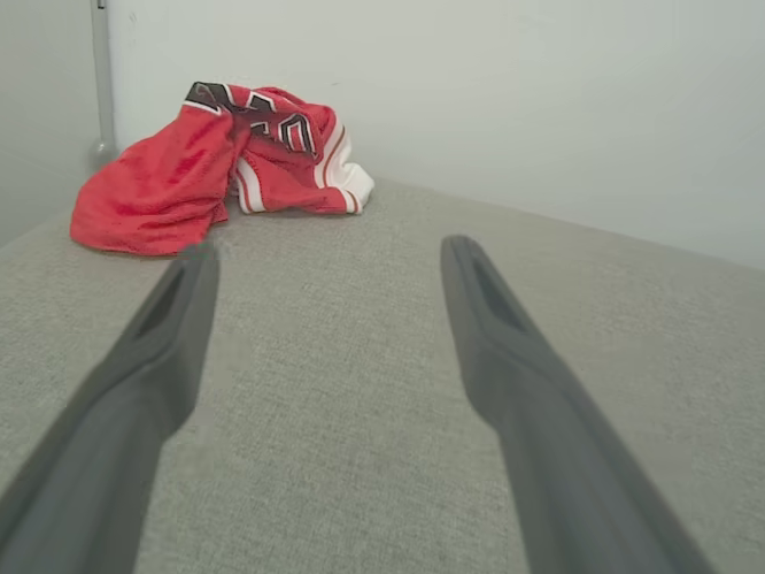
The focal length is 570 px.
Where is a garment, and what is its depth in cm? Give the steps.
Location: (255, 144)
Endpoints: (80, 191), (346, 133)
Size in pixels = sqrt((346 - 80)^2 + (191 - 133)^2) = 272 px
Real size: about 22.5 cm
Distance from the camera = focal length * real size / size in pixels = 570 * 22.5 / 272 = 47.2 cm
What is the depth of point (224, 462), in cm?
24.6
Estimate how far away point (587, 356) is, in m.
0.33
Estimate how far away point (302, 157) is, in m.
0.47
